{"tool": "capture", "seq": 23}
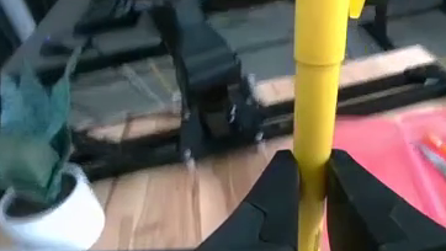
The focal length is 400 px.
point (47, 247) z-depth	49.1 cm
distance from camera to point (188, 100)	55.3 cm
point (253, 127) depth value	60.5 cm
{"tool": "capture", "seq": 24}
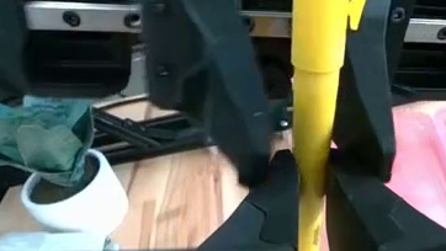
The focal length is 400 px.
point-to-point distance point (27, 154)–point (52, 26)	29.4 cm
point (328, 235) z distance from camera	8.6 cm
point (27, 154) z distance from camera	42.1 cm
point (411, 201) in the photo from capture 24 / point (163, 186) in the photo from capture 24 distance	31.9 cm
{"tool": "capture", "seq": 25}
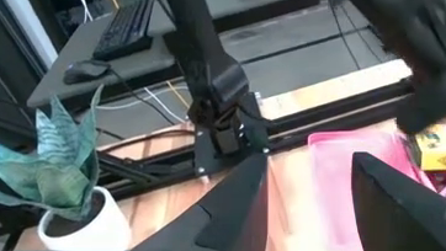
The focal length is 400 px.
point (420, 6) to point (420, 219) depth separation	26.9 cm
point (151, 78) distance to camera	99.0 cm
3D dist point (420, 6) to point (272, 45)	284.0 cm
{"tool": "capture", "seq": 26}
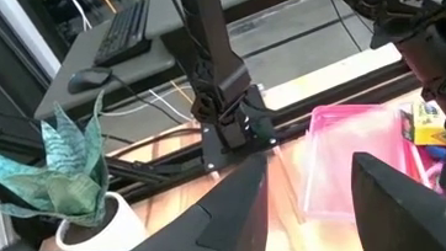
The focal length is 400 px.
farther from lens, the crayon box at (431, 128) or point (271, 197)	point (271, 197)
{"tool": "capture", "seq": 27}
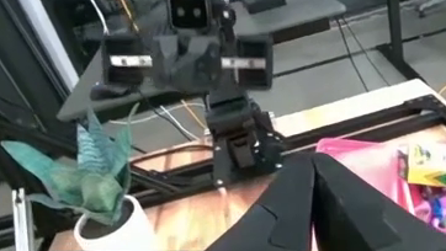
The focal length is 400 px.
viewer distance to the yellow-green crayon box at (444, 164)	54.2 cm
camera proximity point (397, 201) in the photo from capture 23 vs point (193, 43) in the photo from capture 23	point (397, 201) in the photo from capture 23
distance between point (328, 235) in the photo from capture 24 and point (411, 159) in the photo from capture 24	45.2 cm
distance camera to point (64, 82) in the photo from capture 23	44.8 cm
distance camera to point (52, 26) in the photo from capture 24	16.3 cm
